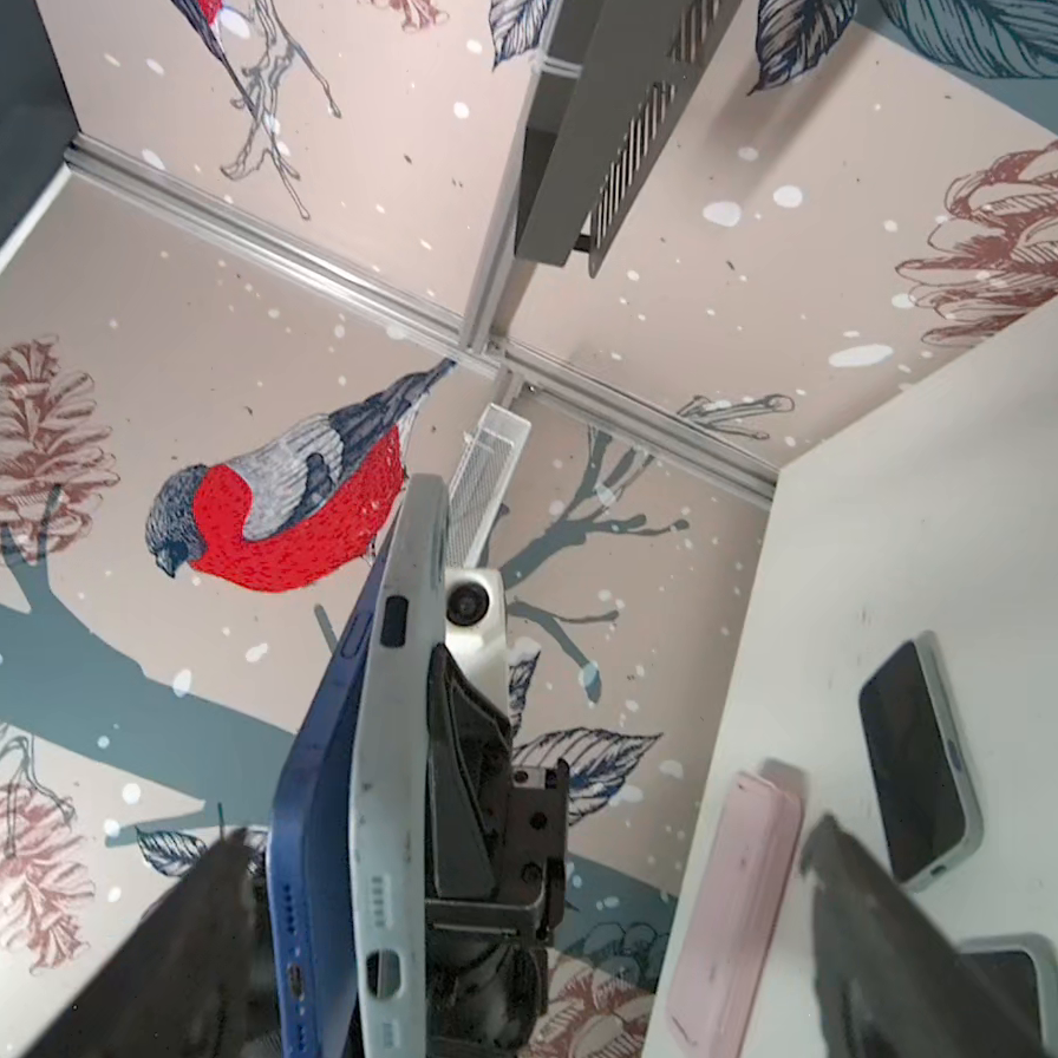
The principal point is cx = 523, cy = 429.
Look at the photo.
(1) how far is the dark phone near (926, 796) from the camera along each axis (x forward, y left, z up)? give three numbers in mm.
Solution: (508, -253, -223)
